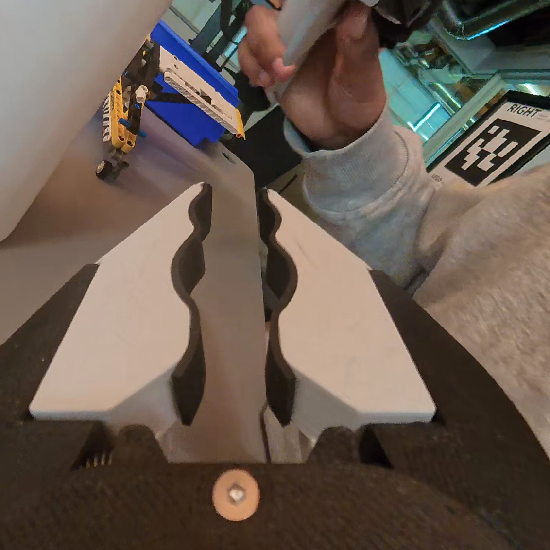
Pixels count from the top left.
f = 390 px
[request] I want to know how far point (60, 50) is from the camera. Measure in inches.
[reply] 4.7 in
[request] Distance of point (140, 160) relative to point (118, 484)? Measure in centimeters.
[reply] 38.5 cm
